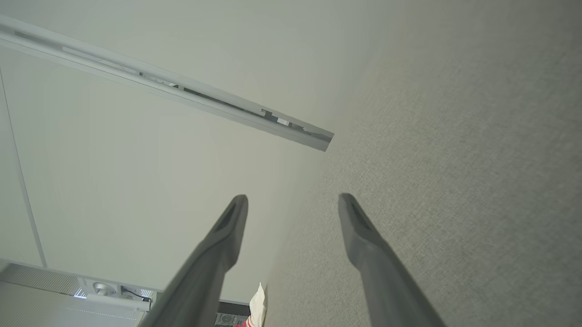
### Please report the distance between the lens and the surface at x=303, y=274.
Somewhere near 348 millimetres.

### Does the surface at x=508, y=307 fall at a range of less than 200 millimetres from the camera? Return a boolean.
True

### Tell me if the surface at x=376, y=200 is farther away than the surface at x=121, y=230. Return a boolean.
False

